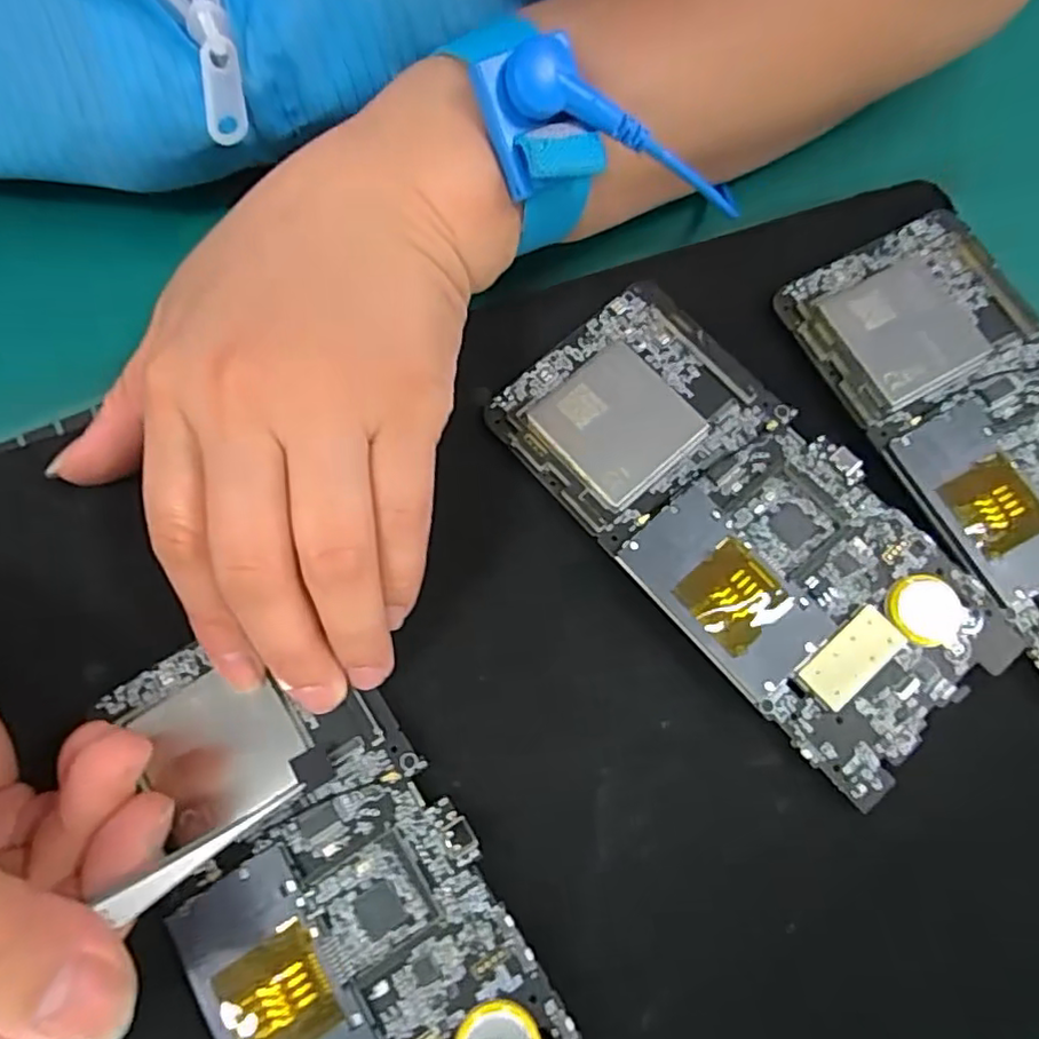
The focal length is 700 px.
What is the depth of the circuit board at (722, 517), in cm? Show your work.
Opposite edges: (566, 338), (934, 713)
Physical size ≈ 15.5 cm
Size in pixels = √((934 - 566)² + (713 - 338)²) = 525 px
Depth = focal length × physical size / size in pixels = 700 × 15.5 / 525 = 20.7 cm
